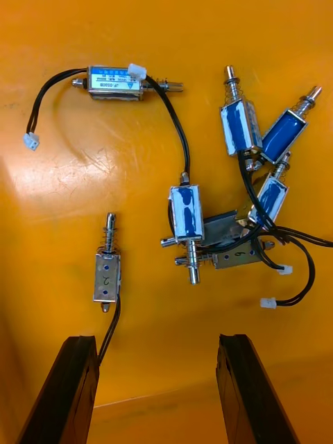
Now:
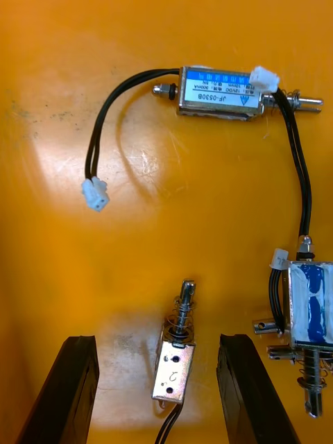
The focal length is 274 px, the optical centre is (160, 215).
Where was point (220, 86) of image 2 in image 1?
[113, 77]
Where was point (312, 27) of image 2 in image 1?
[174, 38]
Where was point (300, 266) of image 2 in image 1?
[177, 190]
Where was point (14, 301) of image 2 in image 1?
out of view
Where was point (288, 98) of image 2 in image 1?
[159, 83]
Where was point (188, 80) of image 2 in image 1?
[92, 75]
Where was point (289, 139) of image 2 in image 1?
[168, 111]
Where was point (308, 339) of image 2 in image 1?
[185, 234]
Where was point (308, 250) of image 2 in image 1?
[185, 180]
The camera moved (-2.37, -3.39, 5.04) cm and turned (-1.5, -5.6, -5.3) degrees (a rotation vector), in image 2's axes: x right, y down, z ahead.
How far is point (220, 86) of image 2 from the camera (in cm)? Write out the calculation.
Same point in image 1: (113, 77)
Lens distortion: small
With the camera's turn undone = (113, 77) rotated by (1.5, 5.6, 5.3) degrees = (153, 67)
Parallax in x = 153 − 220 = -67 px
Pixels from centre = 153 − 160 = -7 px
Depth = (focal length × move right − pixels from centre × move ahead) ÷ parallax = (274 × (-2.37) − (-7) × 5.04) ÷ (-67) = (-649.38 − (-35.28)) ÷ (-67) = -614.1 ÷ (-67) = 9.2 cm
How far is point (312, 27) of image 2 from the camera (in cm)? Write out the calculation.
Same point in image 1: (174, 38)
Lens distortion: small
With the camera's turn undone = (174, 38) rotated by (1.5, 5.6, 5.3) degrees = (219, 29)
Parallax in x = 219 − 312 = -93 px
Pixels from centre = 219 − 160 = 59 px
Depth = (focal length × move right − pixels from centre × move ahead) ÷ parallax = (274 × (-2.37) − 59 × 5.04) ÷ (-93) = (-649.38 − 297.36) ÷ (-93) = -946.74 ÷ (-93) = 10.2 cm
